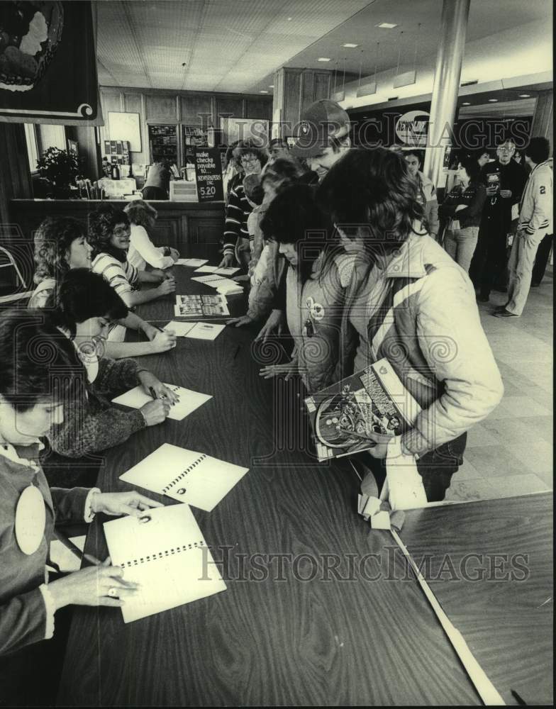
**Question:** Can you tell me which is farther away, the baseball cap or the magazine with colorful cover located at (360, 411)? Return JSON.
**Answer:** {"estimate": "baseball cap"}

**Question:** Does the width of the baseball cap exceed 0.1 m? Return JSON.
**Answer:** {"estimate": true}

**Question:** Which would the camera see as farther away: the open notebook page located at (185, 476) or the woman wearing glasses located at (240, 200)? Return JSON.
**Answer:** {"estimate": "woman wearing glasses"}

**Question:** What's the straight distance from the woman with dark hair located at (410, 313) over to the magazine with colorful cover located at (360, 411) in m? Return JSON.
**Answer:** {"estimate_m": 0.25}

